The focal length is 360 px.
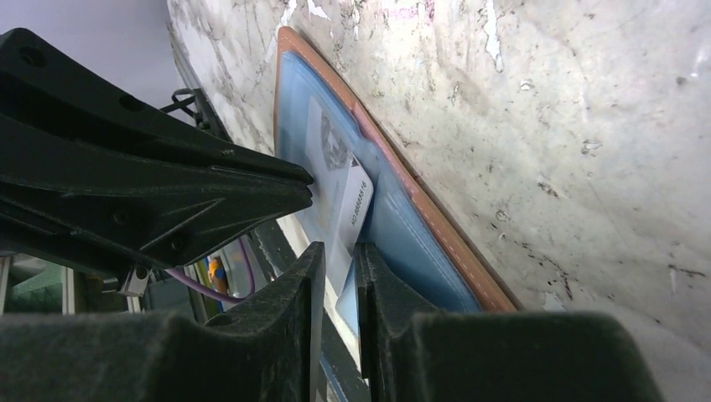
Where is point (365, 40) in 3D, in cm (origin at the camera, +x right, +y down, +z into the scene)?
(0.2, -5.2, 11.7)

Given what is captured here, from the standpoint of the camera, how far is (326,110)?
14.3 cm

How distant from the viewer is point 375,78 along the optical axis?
0.117 meters

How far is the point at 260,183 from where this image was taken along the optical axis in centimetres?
15.5

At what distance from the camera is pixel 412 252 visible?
119 millimetres

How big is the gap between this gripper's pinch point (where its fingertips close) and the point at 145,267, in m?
0.101

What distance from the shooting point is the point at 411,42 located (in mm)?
98

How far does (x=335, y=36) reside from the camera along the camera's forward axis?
0.434ft

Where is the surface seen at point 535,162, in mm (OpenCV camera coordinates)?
(37, -8, 75)

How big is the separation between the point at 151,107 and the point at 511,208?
14.5 cm

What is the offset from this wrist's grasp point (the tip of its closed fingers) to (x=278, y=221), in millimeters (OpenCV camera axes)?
(-56, -4, 140)

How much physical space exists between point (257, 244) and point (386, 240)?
273mm

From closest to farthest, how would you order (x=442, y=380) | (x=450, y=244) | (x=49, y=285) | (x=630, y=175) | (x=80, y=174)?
(x=442, y=380), (x=630, y=175), (x=450, y=244), (x=80, y=174), (x=49, y=285)

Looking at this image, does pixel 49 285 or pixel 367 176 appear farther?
pixel 49 285

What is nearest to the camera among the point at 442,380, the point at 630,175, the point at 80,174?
the point at 442,380

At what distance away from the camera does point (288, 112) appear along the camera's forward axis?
173 mm

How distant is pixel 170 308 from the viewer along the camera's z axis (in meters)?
1.996

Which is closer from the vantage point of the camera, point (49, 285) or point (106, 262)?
point (106, 262)

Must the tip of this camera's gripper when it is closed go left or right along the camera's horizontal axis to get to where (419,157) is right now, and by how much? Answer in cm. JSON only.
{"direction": "right", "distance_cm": 2.5}

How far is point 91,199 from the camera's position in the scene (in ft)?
0.481

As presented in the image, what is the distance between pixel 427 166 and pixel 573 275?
0.157 feet

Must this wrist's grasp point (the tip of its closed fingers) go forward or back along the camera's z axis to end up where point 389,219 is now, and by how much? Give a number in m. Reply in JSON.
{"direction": "back", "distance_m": 0.023}

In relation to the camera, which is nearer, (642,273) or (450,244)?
(642,273)

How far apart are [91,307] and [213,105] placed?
225.6cm

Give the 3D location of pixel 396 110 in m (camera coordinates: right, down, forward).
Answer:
(0.012, -0.029, 0.113)

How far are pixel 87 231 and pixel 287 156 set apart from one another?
9.3 cm
